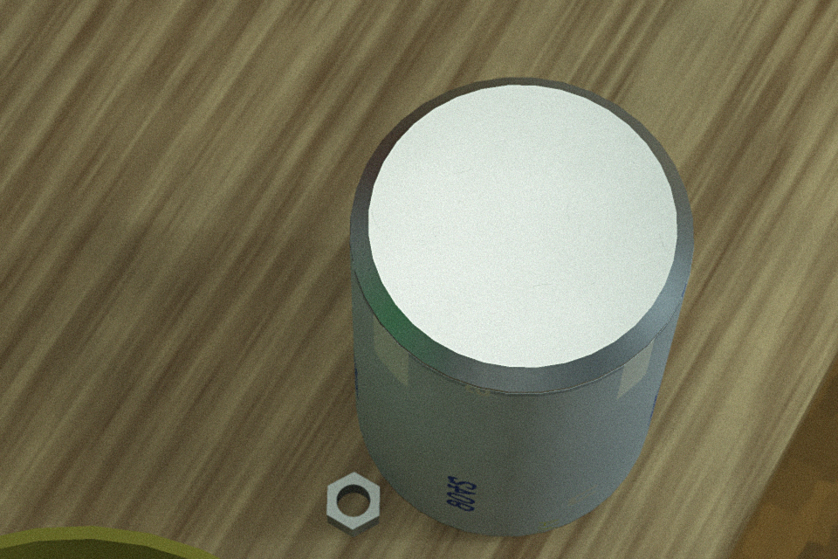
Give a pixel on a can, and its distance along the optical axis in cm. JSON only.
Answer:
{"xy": [514, 301], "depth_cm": 55.5}

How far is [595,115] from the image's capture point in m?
0.572

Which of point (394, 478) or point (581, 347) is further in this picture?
point (394, 478)

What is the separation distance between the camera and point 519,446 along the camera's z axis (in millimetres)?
584

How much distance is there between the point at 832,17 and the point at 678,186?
15.7 centimetres

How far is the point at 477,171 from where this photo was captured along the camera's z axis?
567 mm

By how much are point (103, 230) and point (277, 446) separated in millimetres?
75

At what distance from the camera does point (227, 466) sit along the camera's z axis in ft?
2.153

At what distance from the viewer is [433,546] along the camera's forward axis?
0.649 meters

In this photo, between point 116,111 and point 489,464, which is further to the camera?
point 116,111

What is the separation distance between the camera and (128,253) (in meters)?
0.678

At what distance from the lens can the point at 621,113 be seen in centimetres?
57.5

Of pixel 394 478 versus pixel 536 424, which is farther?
pixel 394 478

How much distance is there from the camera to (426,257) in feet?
1.834

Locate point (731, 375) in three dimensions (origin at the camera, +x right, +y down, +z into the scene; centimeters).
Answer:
(7.9, 2.4, 66.7)

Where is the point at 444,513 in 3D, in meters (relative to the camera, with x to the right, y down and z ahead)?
(0.006, 0.057, 0.638)

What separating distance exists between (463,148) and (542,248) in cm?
2.9

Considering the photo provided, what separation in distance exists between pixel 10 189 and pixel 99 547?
132 mm
